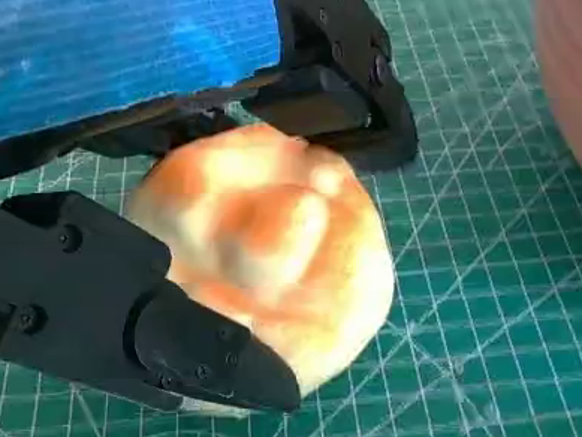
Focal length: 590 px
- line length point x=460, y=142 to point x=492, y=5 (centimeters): 9
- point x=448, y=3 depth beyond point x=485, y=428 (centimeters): 11
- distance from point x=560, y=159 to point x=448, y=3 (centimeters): 10
